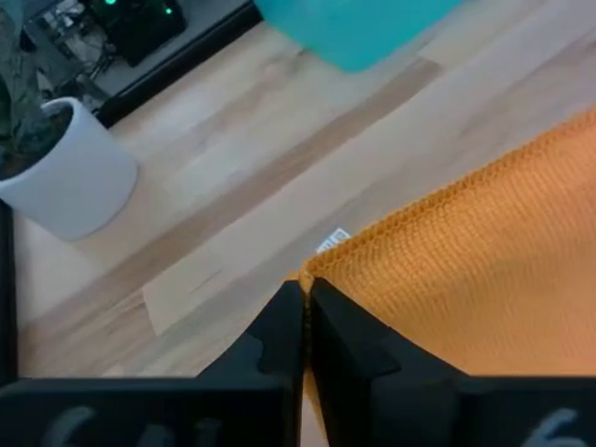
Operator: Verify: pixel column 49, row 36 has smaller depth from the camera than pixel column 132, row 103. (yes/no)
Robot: no
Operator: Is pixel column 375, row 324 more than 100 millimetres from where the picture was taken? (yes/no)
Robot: no
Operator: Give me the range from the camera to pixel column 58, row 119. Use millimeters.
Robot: approx. 311 millimetres
